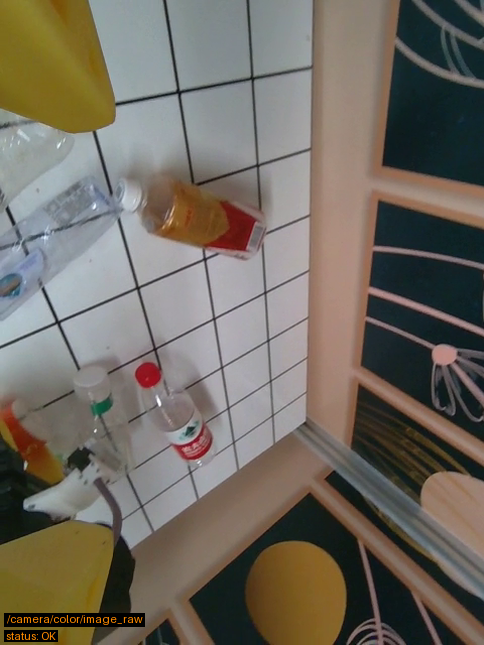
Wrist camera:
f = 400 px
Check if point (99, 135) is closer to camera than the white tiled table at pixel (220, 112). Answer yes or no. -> yes
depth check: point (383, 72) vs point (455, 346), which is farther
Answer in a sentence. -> Comparing how far point (383, 72) and point (455, 346) are from the camera, the farther is point (455, 346).
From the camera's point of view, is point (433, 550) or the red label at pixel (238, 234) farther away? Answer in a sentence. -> When the red label at pixel (238, 234) and point (433, 550) are compared by camera distance, the farther is point (433, 550).
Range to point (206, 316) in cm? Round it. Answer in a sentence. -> The camera is separated from point (206, 316) by 58 cm.
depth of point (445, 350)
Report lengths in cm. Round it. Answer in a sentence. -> Seen from the camera, point (445, 350) lies at a depth of 55 cm.
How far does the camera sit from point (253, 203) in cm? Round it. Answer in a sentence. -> Point (253, 203) has a depth from the camera of 55 cm.
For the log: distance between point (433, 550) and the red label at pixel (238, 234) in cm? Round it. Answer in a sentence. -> The Euclidean distance from point (433, 550) to the red label at pixel (238, 234) measures 68 cm.
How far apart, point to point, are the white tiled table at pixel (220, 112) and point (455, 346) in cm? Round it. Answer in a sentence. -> The distance from the white tiled table at pixel (220, 112) to point (455, 346) is 42 cm.
